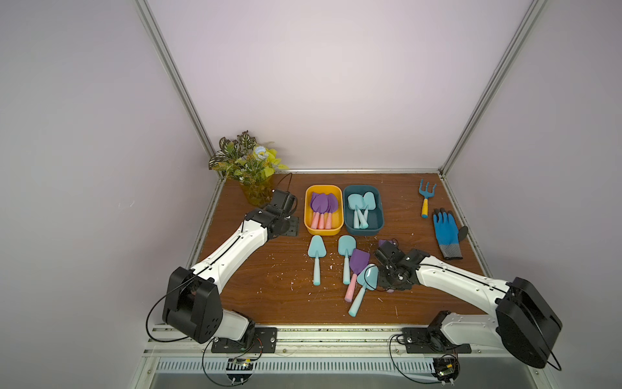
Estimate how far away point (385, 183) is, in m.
1.185
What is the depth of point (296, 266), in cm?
90.6
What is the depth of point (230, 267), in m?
0.481
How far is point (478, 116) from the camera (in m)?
0.976
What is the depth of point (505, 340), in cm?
44.2
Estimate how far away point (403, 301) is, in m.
0.827
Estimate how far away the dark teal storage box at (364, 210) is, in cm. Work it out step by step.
Physical span ≈ 23.9 cm
Opposite edges: (364, 184), (364, 236)
Span in the image = 236 − 184 = 52 px
Focal length ≈ 230 px
Distance = focal length × physical span ÷ span in the image = 230 × 23.9 ÷ 52 = 105.7 cm
